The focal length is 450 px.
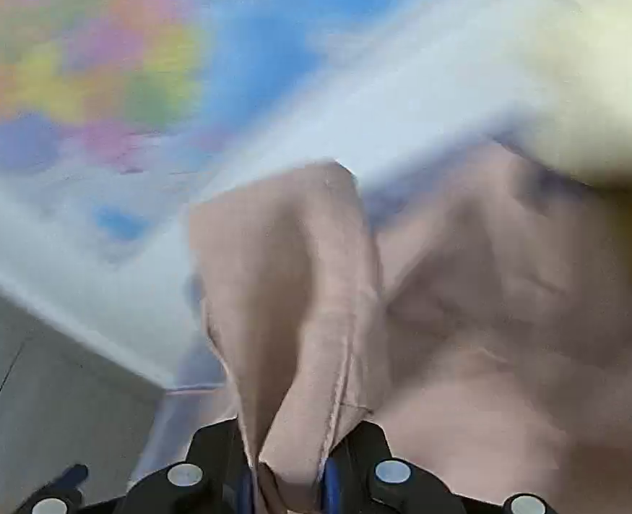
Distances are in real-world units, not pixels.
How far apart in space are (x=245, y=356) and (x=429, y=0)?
0.856 feet

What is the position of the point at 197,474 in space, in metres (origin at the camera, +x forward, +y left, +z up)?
(0.073, 0.021, -0.040)

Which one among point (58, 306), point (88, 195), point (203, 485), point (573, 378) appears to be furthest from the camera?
point (58, 306)

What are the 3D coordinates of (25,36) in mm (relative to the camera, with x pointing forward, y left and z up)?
(356, 302, 243)

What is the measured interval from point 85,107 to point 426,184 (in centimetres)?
37.9

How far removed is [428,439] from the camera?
226 millimetres

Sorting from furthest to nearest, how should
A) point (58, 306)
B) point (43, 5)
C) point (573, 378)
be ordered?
point (58, 306), point (43, 5), point (573, 378)

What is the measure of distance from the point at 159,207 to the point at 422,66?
413 millimetres

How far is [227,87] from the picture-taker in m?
0.364

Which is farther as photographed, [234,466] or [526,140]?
[526,140]

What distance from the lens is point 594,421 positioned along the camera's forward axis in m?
0.163

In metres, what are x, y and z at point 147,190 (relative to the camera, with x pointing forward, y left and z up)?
(0.552, 0.220, 0.090)

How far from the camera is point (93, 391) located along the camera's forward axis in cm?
139.8

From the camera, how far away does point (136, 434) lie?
1460 mm

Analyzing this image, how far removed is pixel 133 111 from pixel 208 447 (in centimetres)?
42.6

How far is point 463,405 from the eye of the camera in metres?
0.222

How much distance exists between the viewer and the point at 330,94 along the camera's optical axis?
338mm

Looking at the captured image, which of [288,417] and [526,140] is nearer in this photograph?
[288,417]

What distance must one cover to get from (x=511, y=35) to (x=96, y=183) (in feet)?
1.817

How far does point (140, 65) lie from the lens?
1.196 ft

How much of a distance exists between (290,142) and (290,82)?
72 mm

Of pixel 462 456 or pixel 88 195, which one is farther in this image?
pixel 88 195

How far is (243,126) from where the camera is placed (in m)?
0.400
